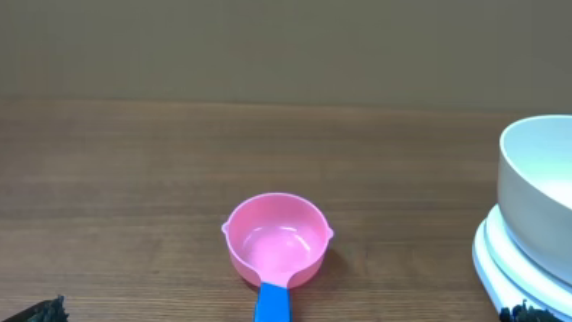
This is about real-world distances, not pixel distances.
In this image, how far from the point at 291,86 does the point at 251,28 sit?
0.295ft

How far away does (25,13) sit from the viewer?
22.24 inches

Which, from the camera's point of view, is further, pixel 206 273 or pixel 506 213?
pixel 206 273

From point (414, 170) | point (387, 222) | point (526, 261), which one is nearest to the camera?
point (526, 261)

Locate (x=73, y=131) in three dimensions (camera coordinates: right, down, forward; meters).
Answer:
(-0.239, -0.033, 0.533)

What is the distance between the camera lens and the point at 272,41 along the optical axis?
1.920 ft

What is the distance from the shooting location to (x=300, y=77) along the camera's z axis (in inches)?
23.98

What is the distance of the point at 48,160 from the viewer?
0.478 meters

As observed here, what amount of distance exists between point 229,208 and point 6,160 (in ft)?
0.789

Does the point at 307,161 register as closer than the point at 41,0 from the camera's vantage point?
Yes

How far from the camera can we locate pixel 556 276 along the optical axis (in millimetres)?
290

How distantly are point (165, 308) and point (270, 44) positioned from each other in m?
0.369

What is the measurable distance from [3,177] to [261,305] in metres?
0.303

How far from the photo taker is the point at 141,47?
1.929ft

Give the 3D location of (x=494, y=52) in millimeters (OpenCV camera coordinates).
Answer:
(268, -139, 594)

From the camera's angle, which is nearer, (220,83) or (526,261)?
(526,261)

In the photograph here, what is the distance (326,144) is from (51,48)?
0.361 meters

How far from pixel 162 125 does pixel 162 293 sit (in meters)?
0.272

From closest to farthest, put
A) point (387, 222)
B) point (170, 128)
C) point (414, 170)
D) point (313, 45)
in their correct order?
1. point (387, 222)
2. point (414, 170)
3. point (170, 128)
4. point (313, 45)

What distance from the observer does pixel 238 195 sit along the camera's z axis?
0.435 meters

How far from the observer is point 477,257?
345 mm

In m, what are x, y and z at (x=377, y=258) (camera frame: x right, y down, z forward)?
(0.072, 0.076, 0.366)

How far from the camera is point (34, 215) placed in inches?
15.70
